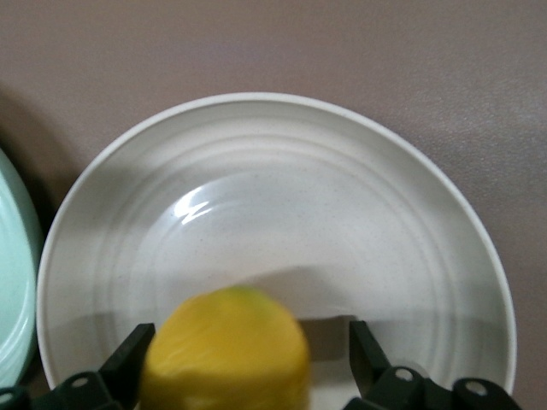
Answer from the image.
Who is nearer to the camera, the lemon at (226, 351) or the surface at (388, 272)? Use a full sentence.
Between the lemon at (226, 351) and the surface at (388, 272), the one closer to the camera is the lemon at (226, 351).
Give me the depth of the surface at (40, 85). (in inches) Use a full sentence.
The camera sees the surface at (40, 85) at a depth of 6.5 inches.
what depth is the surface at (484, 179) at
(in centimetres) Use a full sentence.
Relative to the camera, the surface at (484, 179) sits at a depth of 13.9 centimetres.
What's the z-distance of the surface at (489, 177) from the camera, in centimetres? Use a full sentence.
In camera coordinates, the surface at (489, 177) has a depth of 13.9 centimetres.
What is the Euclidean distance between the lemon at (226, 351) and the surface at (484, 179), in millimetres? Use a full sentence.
The distance of the lemon at (226, 351) from the surface at (484, 179) is about 124 millimetres.
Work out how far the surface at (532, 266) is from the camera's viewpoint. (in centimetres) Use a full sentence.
Measured from the camera, the surface at (532, 266) is 14.0 centimetres away.
